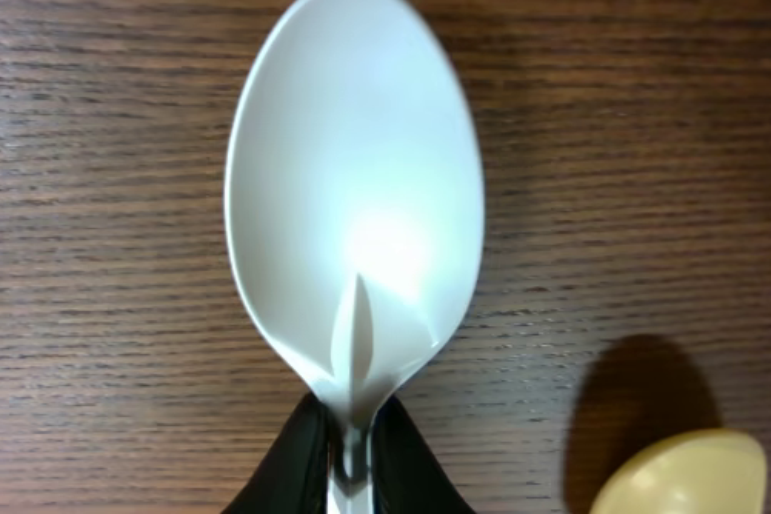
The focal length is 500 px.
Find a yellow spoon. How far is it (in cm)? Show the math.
Position in the image: (697, 474)
Edges: (617, 471), (765, 471)
Apparent size = 765 - 617 = 148 px
Actual size ≈ 2.6 cm
Depth = focal length · actual size / apparent size = 500 · 2.6 / 148 = 8.8 cm
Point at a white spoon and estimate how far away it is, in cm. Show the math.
Position in the image: (356, 182)
Edges: (228, 244), (480, 244)
Apparent size = 480 - 228 = 252 px
Actual size ≈ 4.1 cm
Depth = focal length · actual size / apparent size = 500 · 4.1 / 252 = 8.1 cm
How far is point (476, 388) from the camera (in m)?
0.10
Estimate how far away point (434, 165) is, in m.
0.08
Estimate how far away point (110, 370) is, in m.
0.09
